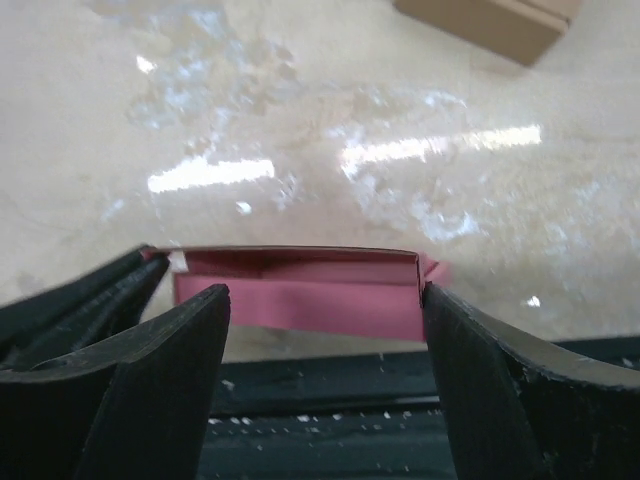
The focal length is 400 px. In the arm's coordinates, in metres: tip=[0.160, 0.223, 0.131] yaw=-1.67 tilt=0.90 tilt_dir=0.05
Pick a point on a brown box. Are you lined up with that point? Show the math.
Brown box: pixel (518, 29)
Going straight down, the gripper lands at: (332, 289)
Error right in the picture ≈ 0.091 m
Error up in the picture ≈ 0.135 m
Picture right, in the arm's axes = (cos(yaw), sin(yaw)) = (cos(-1.67), sin(-1.67)) = (-0.099, -0.995)
Picture up, in the arm's axes = (-sin(yaw), cos(yaw)) = (0.995, -0.099)
Move = error right × picture right + error up × picture up = 0.091 × (-0.099, -0.995) + 0.135 × (0.995, -0.099) = (0.125, -0.104) m
Target = tip + move = (0.160, 0.223) + (0.125, -0.104) = (0.285, 0.119) m
Length of the move = √(0.125² + (-0.104)²) = 0.163 m
Lined up (within 0.02 m)? 0.163 ≥ 0.02, so no
